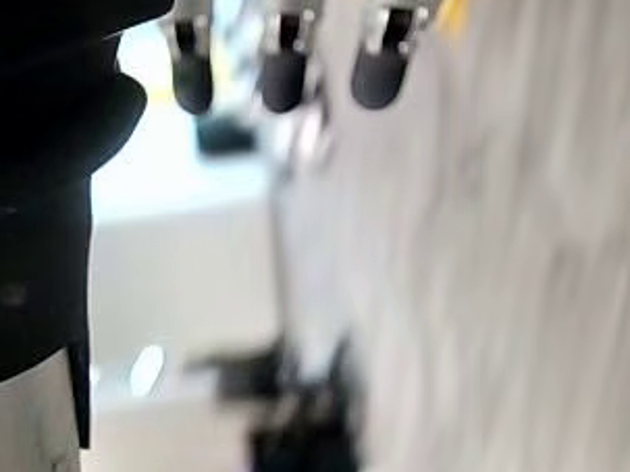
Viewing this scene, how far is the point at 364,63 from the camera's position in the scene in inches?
7.45

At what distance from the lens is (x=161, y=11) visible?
2.68 inches

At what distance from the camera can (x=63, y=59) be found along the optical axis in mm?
60

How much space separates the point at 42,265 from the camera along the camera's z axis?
0.068m

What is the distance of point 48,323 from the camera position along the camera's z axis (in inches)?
2.86

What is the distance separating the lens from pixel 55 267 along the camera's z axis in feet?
0.227
